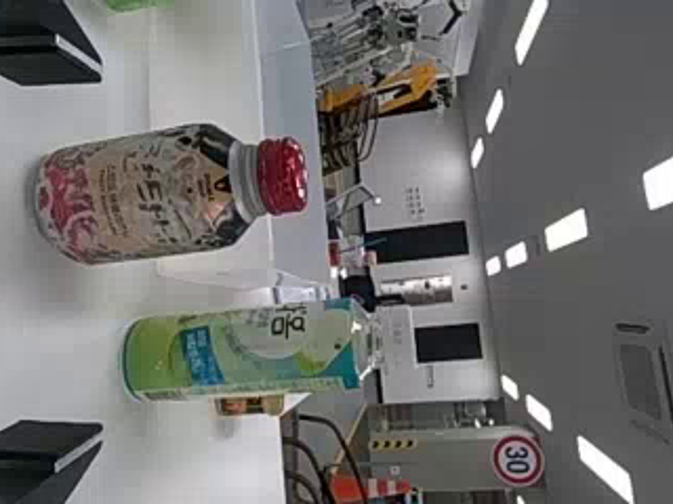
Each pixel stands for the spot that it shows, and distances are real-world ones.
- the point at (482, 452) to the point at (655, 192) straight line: 563 centimetres
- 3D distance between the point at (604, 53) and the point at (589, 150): 85 centimetres
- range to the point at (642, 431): 377 centimetres
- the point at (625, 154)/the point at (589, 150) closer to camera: The point at (625, 154)
